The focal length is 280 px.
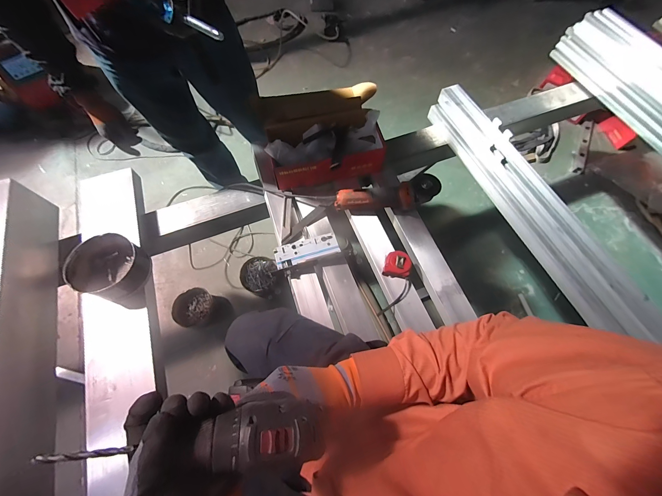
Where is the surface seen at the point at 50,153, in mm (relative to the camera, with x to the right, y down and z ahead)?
(-1791, -601, 1783)

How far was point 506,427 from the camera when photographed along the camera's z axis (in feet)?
0.70

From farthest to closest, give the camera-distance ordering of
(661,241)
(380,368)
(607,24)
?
(661,241) > (607,24) > (380,368)

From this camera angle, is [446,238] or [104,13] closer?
[104,13]

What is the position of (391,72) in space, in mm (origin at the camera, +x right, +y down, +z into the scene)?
(440, -1281, 2037)

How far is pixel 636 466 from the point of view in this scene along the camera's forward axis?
14.6 centimetres

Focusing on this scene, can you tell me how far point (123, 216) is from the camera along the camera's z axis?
84.4 centimetres

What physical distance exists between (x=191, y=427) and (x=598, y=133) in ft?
8.98

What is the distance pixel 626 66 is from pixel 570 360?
148.9 centimetres

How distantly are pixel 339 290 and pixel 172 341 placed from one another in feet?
2.92

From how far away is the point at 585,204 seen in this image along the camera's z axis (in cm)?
163.1

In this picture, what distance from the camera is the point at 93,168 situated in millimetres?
1709

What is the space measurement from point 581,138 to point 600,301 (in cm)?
163.2

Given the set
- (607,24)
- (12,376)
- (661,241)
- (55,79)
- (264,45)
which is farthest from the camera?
(264,45)

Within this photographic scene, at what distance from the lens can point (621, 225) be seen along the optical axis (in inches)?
61.09

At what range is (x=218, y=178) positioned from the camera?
1334 mm

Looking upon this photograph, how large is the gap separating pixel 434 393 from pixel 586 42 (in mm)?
1597

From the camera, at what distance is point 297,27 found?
2.10m

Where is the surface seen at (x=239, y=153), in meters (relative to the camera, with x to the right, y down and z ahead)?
(-0.567, -0.591, 1.735)

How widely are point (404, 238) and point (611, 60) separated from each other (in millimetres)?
1172

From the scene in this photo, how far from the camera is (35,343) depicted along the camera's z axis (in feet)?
2.22

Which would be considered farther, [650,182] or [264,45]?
[264,45]

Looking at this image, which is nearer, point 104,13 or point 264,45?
point 104,13
